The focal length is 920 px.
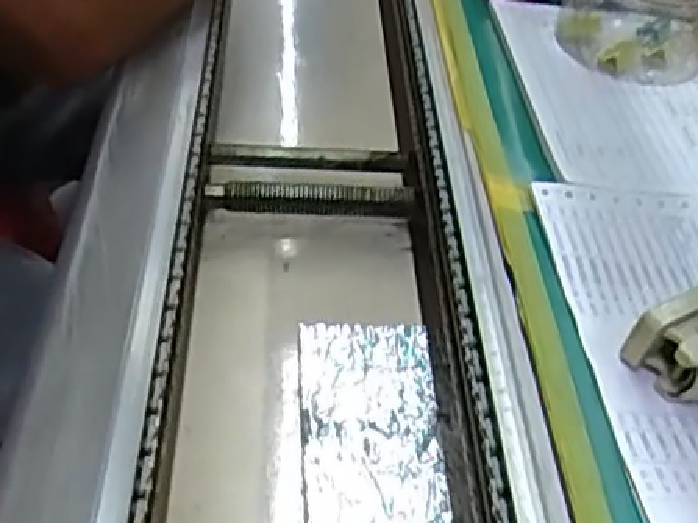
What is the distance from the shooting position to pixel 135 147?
1.475 ft

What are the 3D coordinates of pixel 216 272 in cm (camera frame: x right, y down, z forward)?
(-8.2, 0.7, 57.2)

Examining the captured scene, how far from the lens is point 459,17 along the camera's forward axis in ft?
1.894

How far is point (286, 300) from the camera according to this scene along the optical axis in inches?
21.55

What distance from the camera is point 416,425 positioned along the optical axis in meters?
0.481

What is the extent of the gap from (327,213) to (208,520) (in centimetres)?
21.5

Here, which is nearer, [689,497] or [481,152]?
[689,497]

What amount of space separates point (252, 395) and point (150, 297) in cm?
12.4

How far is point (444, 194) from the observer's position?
476mm

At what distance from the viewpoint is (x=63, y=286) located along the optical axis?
38.9 centimetres

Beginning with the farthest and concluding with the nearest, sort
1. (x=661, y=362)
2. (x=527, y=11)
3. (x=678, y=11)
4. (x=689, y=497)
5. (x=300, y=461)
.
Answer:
1. (x=527, y=11)
2. (x=678, y=11)
3. (x=300, y=461)
4. (x=661, y=362)
5. (x=689, y=497)

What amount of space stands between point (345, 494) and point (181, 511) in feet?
0.267

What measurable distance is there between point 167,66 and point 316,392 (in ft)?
0.664

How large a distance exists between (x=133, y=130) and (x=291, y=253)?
0.505 feet

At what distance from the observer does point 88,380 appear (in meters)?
0.348

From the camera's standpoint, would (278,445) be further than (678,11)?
No

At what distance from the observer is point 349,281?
0.559 m

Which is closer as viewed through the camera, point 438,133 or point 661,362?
point 661,362

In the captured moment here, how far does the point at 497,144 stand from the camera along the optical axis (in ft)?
1.601

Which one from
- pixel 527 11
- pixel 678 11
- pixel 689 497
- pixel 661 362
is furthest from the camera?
pixel 527 11

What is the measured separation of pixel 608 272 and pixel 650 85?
183 millimetres

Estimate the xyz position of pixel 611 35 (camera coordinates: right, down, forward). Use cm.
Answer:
(16.5, -14.3, 57.5)

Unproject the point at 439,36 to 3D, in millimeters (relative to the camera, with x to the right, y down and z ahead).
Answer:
(57, -141, 577)
